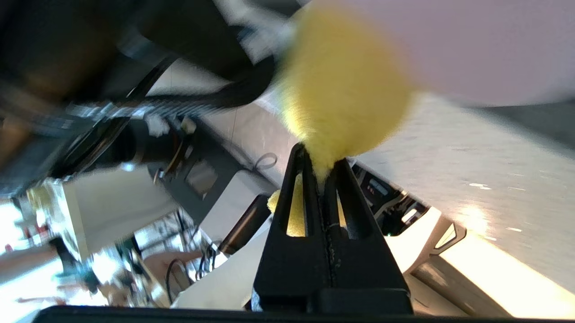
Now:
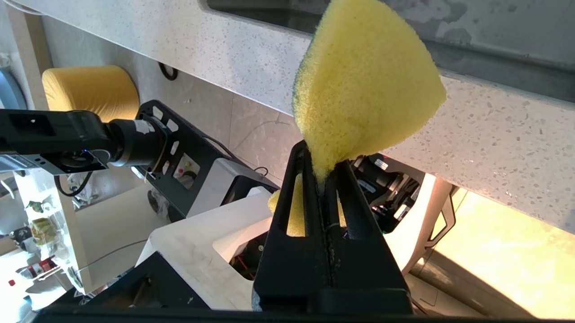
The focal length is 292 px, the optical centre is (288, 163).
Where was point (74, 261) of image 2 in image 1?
[71, 227]
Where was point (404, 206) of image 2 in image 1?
[414, 211]
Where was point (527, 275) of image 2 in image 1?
[525, 288]
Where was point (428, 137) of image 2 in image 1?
[510, 212]
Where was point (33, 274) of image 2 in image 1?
[28, 235]
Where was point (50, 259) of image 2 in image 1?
[46, 223]
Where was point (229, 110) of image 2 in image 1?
hidden
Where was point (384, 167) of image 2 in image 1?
hidden
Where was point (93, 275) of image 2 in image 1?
[90, 242]
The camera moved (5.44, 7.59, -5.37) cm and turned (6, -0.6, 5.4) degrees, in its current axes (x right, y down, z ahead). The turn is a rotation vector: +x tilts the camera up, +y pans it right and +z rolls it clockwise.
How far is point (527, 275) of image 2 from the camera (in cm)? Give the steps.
Same point in image 1: (525, 288)
Lens distortion: small
With the camera's turn undone = (525, 288) rotated by (-6, 0.6, -5.4) degrees = (555, 302)
Shift in x = 555 - 527 = 28 px
Pixels from centre = 555 - 288 = 267 px
Depth = (focal length × move right - pixels from centre × move ahead) / shift = (292 × 5.44 - 267 × (-5.37)) / 28 = (1588.48 - (-1433.79)) / 28 = 3022.27 / 28 = 107.9 cm
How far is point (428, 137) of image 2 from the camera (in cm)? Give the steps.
Same point in image 1: (510, 212)
Lens distortion: small
With the camera's turn undone = (510, 212) rotated by (-6, 0.6, -5.4) degrees = (525, 222)
Shift in x = 525 - 428 = 97 px
Pixels from centre = 525 - 288 = 237 px
Depth = (focal length × move right - pixels from centre × move ahead) / shift = (292 × 5.44 - 237 × (-5.37)) / 97 = (1588.48 - (-1272.69)) / 97 = 2861.17 / 97 = 29.5 cm
